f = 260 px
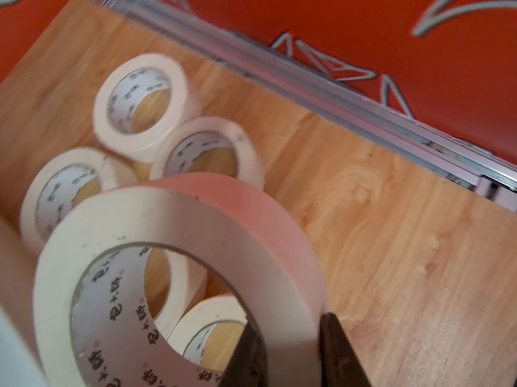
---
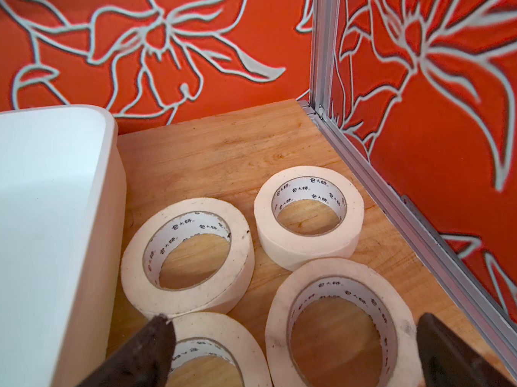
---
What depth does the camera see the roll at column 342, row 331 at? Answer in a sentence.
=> From the lens, the roll at column 342, row 331 is about 8.7 inches away.
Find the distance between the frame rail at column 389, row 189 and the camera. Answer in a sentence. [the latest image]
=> The camera sees the frame rail at column 389, row 189 at a depth of 14.4 inches.
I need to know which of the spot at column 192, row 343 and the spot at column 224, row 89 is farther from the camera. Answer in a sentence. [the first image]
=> Of the spot at column 192, row 343 and the spot at column 224, row 89, the one farther from the camera is the spot at column 224, row 89.
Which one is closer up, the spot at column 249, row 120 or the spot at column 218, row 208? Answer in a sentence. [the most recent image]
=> Comparing how far the spot at column 249, row 120 and the spot at column 218, row 208 are from the camera, the nearer is the spot at column 218, row 208.
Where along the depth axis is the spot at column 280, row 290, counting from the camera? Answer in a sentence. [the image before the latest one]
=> The scene depth at the spot at column 280, row 290 is 2.9 inches.
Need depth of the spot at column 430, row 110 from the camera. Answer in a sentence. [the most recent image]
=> The picture puts the spot at column 430, row 110 at a depth of 10.6 inches.
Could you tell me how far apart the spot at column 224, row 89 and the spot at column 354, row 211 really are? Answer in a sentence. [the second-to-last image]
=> Measured point to point, the spot at column 224, row 89 and the spot at column 354, row 211 are 8.5 inches apart.
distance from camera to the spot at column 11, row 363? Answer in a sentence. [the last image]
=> The spot at column 11, row 363 sits 9.4 inches from the camera.
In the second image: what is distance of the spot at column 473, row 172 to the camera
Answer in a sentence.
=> The depth of the spot at column 473, row 172 is 9.5 inches.
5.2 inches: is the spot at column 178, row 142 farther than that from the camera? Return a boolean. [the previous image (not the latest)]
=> true
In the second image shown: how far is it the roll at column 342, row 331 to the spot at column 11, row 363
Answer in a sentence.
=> The actual distance between the roll at column 342, row 331 and the spot at column 11, row 363 is close to 10.6 inches.
